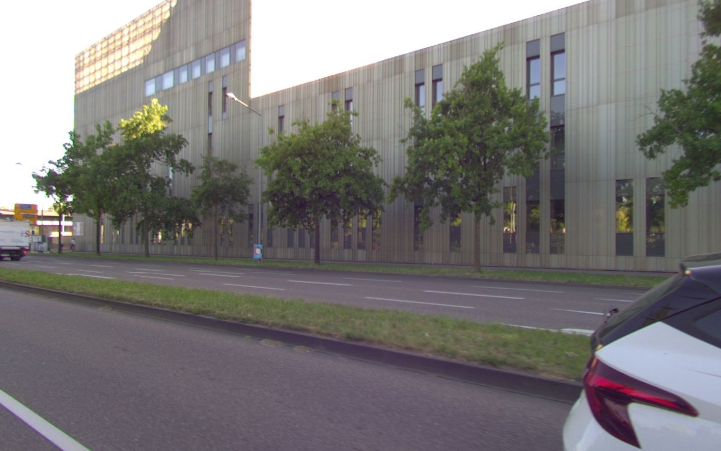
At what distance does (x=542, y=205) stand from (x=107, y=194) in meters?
34.7

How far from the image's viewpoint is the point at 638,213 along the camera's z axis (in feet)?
77.7

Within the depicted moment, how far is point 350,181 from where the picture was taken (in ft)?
82.4

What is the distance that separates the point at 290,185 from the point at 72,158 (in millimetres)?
30336

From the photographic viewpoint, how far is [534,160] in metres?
23.2

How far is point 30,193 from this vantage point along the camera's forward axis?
50480 millimetres

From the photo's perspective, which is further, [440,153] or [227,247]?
[227,247]

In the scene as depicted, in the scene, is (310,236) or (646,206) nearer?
(646,206)

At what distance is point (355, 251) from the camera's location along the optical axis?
3493 centimetres

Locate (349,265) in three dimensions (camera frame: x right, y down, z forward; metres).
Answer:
(-0.66, 2.43, 30.23)

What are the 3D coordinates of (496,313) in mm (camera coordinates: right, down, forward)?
(2656, 1662, 9625)

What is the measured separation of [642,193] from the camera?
23.6m

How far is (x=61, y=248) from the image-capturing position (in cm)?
6423

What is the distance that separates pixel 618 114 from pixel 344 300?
64.5ft

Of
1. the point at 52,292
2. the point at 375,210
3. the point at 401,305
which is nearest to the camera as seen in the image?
the point at 401,305

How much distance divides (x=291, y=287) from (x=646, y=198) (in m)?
18.0

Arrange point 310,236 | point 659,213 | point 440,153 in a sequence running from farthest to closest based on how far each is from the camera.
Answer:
1. point 310,236
2. point 659,213
3. point 440,153

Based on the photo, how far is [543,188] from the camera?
2661cm

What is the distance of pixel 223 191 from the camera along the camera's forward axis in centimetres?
3385

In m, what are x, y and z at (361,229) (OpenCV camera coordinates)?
(0.05, 0.27, 34.89)

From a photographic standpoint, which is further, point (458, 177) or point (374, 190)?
point (374, 190)

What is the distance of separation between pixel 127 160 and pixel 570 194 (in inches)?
1268

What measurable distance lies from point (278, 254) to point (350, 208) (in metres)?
16.1
